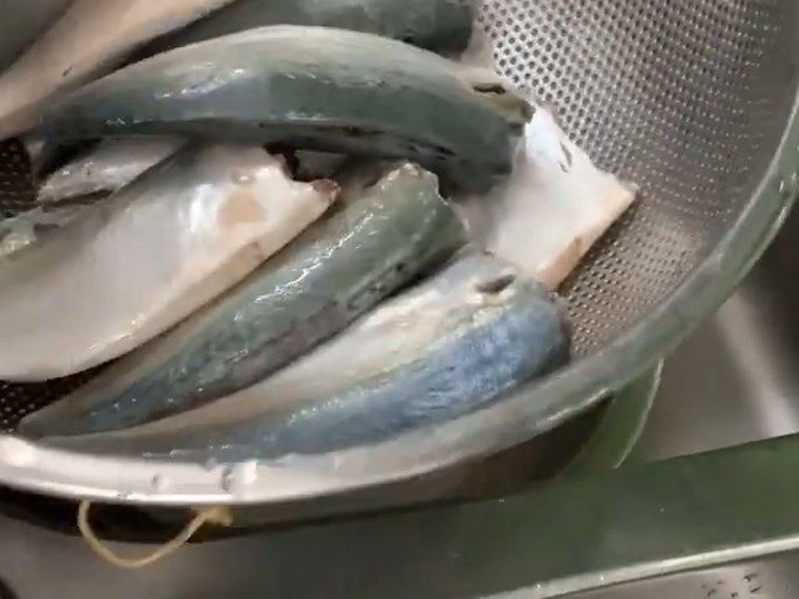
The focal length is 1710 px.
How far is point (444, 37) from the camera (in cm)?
71.4
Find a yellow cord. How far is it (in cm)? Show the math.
Location: (157, 553)
Opposite edges: (87, 545), (230, 525)
Apparent size = sqrt((230 - 87)**2 + (545 - 525)**2) = 144 px
Real size ~ 5.2 cm
Distance from the camera = focal length * real size / apparent size = 1710 * 5.2 / 144 = 61.8 cm
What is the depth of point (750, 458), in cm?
63.5
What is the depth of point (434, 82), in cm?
65.6
